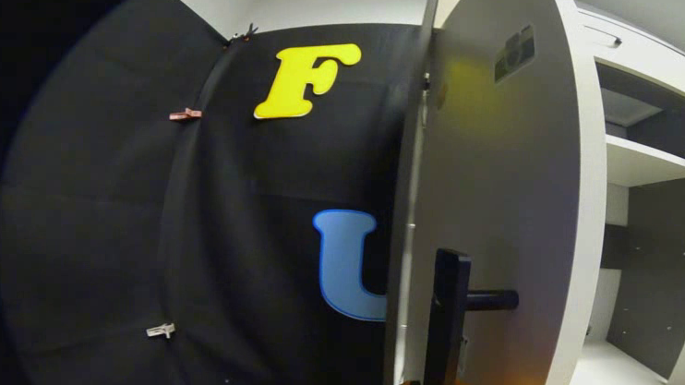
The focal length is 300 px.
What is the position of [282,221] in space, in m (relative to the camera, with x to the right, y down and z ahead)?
(-0.138, 0.069, 0.669)

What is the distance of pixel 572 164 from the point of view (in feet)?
0.267

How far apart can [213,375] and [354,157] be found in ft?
2.609

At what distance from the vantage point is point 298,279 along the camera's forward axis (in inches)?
25.01

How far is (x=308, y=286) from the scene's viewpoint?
62.6 cm

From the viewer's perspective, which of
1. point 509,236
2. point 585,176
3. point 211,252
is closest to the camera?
point 585,176

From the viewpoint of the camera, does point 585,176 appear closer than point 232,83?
Yes

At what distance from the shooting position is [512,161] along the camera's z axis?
0.118 m

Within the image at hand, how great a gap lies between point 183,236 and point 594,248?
864mm

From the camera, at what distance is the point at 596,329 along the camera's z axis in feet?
0.945

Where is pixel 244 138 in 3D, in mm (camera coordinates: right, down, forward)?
(-262, -165, 741)

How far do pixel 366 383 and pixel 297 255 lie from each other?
14.81 inches

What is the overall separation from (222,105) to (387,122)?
48.3 cm

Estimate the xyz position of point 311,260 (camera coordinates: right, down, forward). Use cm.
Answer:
(-7.2, 16.5, 63.4)

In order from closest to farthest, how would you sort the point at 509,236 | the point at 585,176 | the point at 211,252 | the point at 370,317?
the point at 585,176 < the point at 509,236 < the point at 370,317 < the point at 211,252

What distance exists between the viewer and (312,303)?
618 mm

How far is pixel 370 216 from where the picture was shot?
2.022 feet

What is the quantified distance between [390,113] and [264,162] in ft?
1.058

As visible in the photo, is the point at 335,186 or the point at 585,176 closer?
the point at 585,176

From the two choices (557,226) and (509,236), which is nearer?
(557,226)

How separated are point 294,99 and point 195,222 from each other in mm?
434

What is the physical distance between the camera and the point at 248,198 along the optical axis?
70.6 centimetres

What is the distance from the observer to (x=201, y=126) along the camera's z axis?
78.5 centimetres
